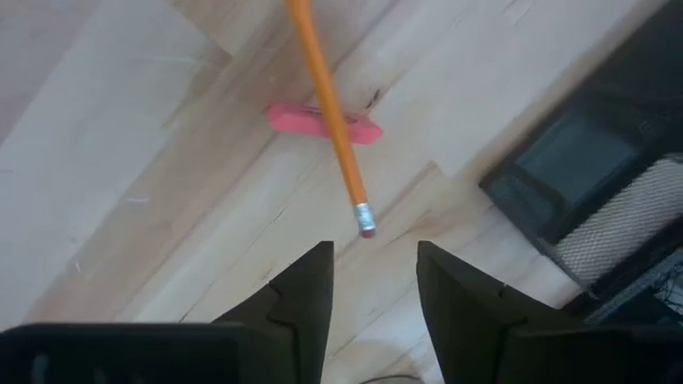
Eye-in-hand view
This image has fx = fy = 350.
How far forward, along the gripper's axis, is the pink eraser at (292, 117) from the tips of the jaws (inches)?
1.8 inches.
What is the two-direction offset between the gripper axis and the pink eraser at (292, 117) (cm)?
Left: 3.1 centimetres; up: 3.5 centimetres.
